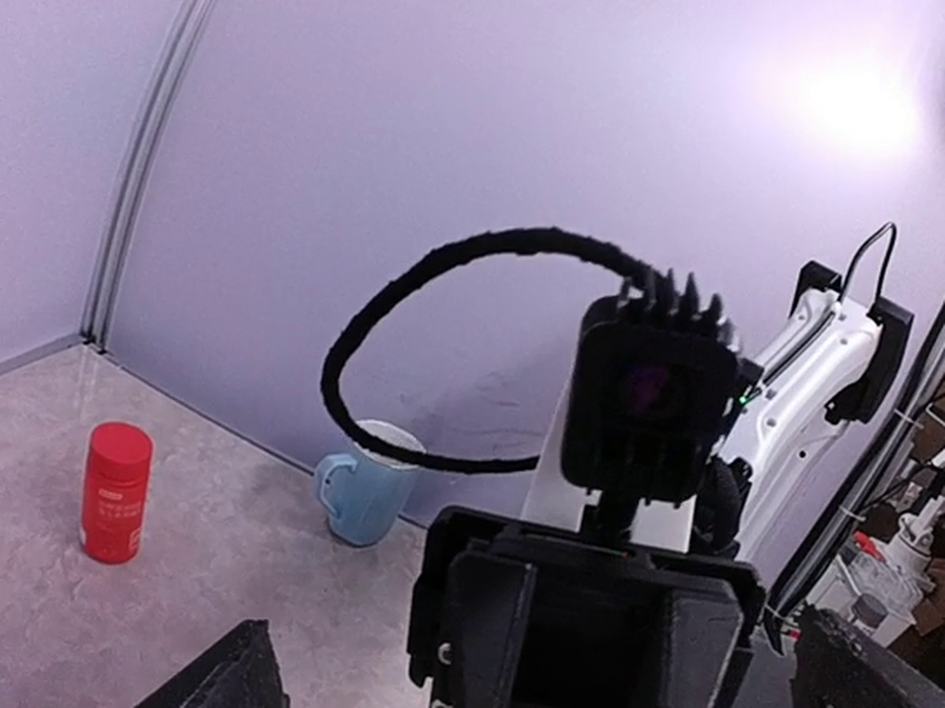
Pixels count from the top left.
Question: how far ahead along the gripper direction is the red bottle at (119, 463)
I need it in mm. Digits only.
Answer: 235

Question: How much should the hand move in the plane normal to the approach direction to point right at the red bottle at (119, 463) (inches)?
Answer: left: 11.5, down: 5.7

